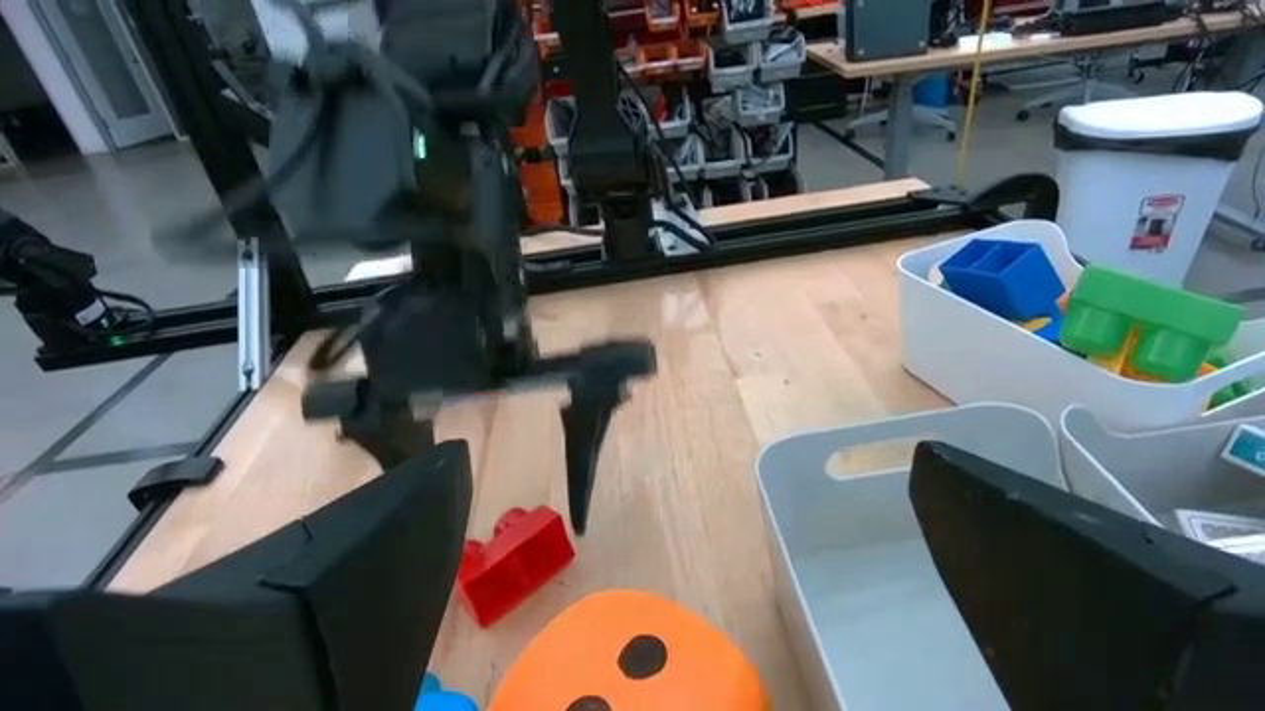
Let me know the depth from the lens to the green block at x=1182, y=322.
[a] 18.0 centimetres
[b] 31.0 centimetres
b
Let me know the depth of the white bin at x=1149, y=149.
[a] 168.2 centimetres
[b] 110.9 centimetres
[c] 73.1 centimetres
a
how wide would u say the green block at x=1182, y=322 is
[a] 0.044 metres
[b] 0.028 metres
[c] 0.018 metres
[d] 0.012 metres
a
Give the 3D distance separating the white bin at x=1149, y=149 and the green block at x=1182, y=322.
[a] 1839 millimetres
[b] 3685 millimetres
a
